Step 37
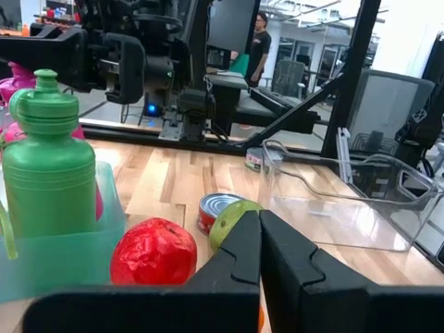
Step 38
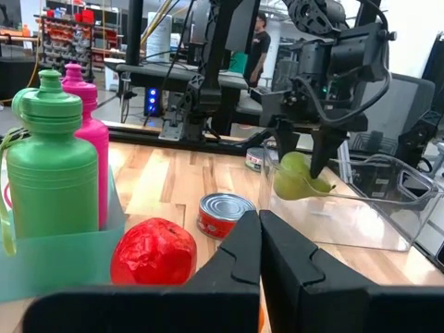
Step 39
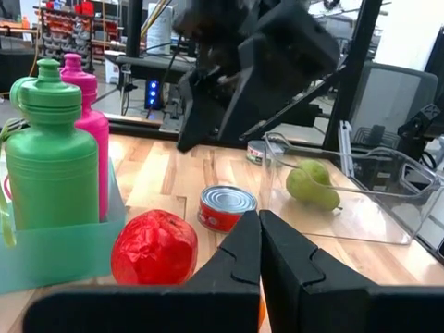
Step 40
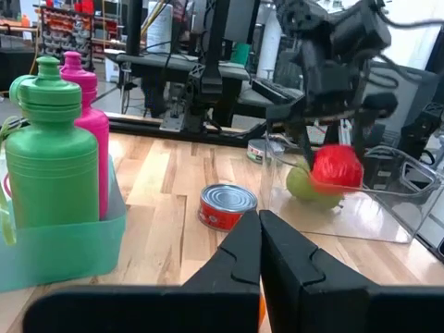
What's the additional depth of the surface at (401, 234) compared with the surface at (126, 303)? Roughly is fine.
40 centimetres

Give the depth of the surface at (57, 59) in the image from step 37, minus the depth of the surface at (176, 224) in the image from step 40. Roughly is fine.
-11 centimetres

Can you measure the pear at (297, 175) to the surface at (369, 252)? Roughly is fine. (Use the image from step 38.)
15 centimetres

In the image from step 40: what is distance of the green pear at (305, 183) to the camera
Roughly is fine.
42 centimetres

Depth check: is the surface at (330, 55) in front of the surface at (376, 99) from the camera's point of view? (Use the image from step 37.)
No

